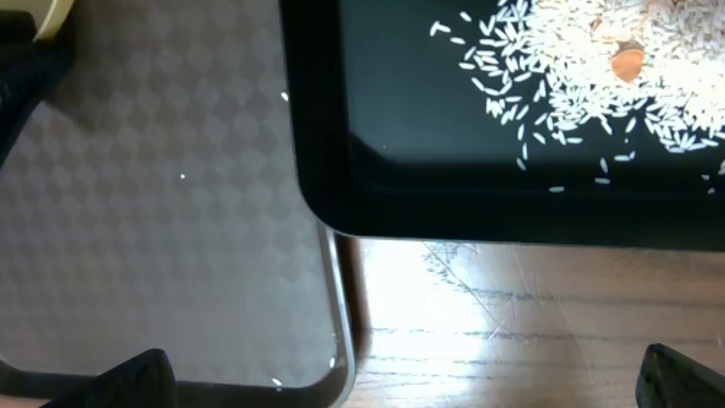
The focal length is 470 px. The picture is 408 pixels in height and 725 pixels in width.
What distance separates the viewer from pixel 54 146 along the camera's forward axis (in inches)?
10.85

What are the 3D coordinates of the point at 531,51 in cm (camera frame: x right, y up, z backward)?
(7.1, 6.3, -19.2)

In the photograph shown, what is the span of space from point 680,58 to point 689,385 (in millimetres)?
152

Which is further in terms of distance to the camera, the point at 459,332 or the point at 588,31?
the point at 459,332

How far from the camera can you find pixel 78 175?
0.277 meters

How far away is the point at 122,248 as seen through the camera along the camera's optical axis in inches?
11.20

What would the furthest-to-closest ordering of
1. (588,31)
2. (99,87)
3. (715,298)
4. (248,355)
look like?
(248,355) > (99,87) > (715,298) > (588,31)

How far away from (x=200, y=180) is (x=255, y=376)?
124mm

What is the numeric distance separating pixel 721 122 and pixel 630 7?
0.060m

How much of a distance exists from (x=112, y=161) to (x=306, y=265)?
0.122 metres

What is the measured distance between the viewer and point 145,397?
89 millimetres

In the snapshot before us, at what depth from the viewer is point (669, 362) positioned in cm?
8.1

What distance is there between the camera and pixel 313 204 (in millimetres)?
197

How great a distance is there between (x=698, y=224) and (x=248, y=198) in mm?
209

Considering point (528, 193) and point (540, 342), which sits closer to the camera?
point (528, 193)

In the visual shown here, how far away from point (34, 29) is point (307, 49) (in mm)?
147

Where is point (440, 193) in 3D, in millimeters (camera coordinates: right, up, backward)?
(37, 5, -221)

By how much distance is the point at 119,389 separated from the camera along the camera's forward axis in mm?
82

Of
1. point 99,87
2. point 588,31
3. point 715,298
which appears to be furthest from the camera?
point 99,87

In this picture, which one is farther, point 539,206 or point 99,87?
point 99,87

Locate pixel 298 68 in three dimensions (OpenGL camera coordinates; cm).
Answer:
(-2.7, 5.9, -20.8)

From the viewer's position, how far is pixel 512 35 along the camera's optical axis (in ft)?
0.630

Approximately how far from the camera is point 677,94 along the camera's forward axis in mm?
180
